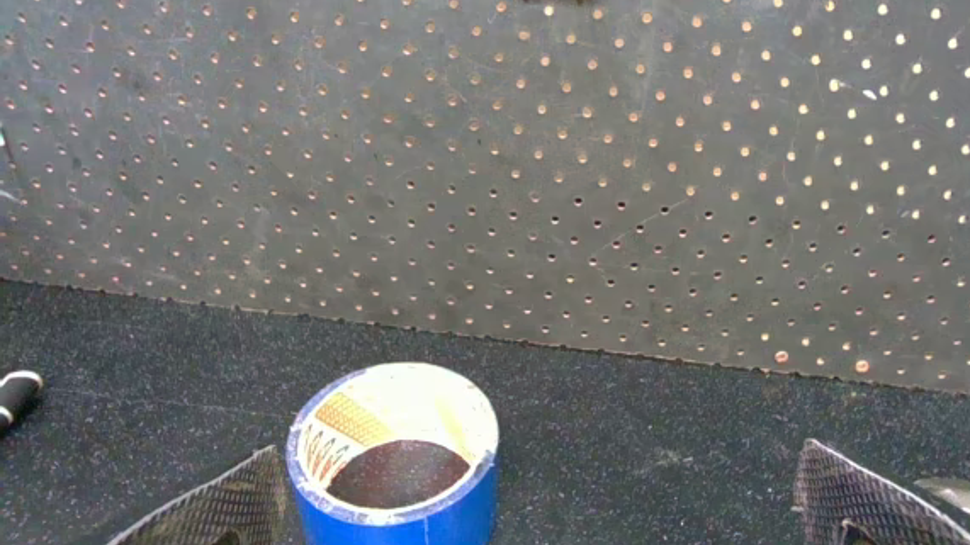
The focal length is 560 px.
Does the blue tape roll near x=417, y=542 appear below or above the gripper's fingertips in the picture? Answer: below
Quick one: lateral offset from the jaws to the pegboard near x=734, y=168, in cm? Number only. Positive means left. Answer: -10.5
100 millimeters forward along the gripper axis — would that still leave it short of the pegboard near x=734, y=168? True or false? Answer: true
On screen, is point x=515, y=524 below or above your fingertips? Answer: below
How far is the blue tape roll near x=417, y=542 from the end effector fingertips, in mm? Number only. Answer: 143
